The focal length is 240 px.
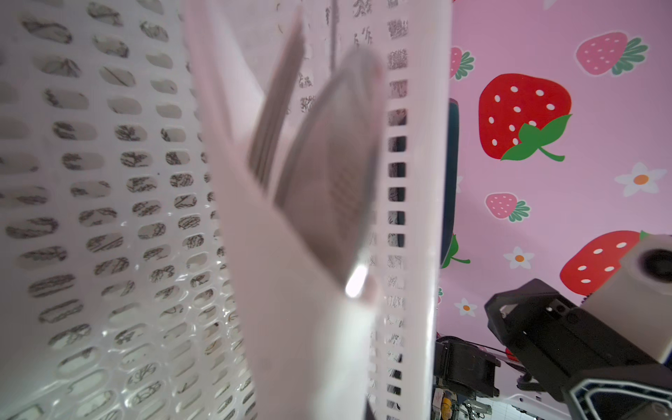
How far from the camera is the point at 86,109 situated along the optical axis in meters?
0.088

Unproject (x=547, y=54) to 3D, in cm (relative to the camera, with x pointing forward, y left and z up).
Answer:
(49.4, -46.6, 32.8)

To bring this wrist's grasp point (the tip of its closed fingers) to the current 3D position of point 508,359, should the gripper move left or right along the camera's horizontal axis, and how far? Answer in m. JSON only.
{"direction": "right", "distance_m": 0.344}

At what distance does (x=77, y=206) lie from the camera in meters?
0.088

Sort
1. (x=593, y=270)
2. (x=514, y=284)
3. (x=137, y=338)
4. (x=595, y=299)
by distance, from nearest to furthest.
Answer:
(x=137, y=338) < (x=595, y=299) < (x=593, y=270) < (x=514, y=284)

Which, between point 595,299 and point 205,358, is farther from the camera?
point 595,299

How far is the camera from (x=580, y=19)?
1.502 feet

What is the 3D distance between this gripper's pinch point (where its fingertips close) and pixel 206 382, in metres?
0.089

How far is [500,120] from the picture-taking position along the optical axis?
567 millimetres

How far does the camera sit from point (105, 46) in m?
0.091

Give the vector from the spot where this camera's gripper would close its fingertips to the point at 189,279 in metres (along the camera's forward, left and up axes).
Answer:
(0.030, 0.071, 0.022)

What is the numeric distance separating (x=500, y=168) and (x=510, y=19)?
11.76 inches

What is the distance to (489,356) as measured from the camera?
0.442 m

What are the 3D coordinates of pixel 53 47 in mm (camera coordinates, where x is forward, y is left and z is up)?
(81, 93, 56)

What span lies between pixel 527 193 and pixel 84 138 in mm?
763

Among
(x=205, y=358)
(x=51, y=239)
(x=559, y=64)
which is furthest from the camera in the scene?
(x=559, y=64)

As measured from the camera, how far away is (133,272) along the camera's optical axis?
10.4 cm

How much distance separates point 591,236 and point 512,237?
140 millimetres

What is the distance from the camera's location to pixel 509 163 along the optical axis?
57.9 centimetres

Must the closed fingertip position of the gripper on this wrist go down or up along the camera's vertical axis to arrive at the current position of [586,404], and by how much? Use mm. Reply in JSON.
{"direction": "down", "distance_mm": 56}

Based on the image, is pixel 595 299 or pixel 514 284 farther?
pixel 514 284

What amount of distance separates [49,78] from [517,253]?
0.823 metres

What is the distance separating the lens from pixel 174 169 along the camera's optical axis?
114 millimetres

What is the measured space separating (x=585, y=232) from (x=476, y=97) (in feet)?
1.258

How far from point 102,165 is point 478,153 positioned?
2.376 feet

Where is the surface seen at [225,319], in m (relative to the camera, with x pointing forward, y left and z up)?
(0.144, 0.062, -0.056)

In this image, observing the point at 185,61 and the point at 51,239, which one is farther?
the point at 185,61
